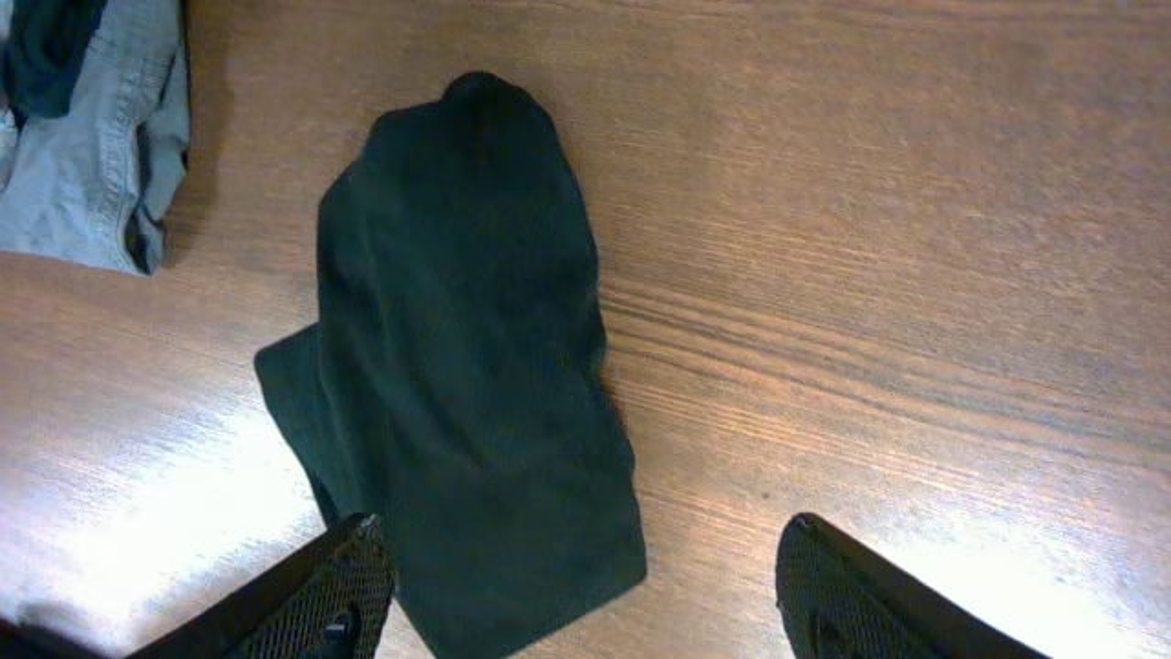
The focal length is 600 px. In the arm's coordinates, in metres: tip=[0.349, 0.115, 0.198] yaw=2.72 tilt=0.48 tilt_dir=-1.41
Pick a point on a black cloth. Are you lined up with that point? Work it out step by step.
Black cloth: pixel (441, 409)
Where the gripper would land: (696, 386)
Gap right in the image ~ -0.109 m
Gap up in the image ~ -0.009 m
Image right, in the arm's axes = (cos(yaw), sin(yaw)) = (cos(2.72), sin(2.72)) = (-0.912, 0.409)
Image up, in the arm's axes = (-sin(yaw), cos(yaw)) = (-0.409, -0.912)
Move = gap right * image right + gap up * image up = -0.109 * (-0.912, 0.409) + (-0.009) * (-0.409, -0.912) = (0.103, -0.036) m
Goal = tip + move = (0.349, 0.115) + (0.103, -0.036) = (0.452, 0.079) m
Distance to move = sqrt(0.103**2 + (-0.036)**2) = 0.109 m
Lined up (within 0.02 m)? 0.109 >= 0.02, so no
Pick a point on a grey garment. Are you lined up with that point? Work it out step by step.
Grey garment: pixel (99, 171)
Where the gripper would land: (696, 386)
Gap right in the image ~ -0.342 m
Gap up in the image ~ 0.116 m
Image right, in the arm's axes = (cos(yaw), sin(yaw)) = (cos(2.72), sin(2.72)) = (-0.912, 0.409)
Image up, in the arm's axes = (-sin(yaw), cos(yaw)) = (-0.409, -0.912)
Move = gap right * image right + gap up * image up = -0.342 * (-0.912, 0.409) + 0.116 * (-0.409, -0.912) = (0.264, -0.246) m
Goal = tip + move = (0.349, 0.115) + (0.264, -0.246) = (0.613, -0.131) m
Distance to move = sqrt(0.264**2 + (-0.246)**2) = 0.361 m
Lined up (within 0.02 m)? 0.361 >= 0.02, so no
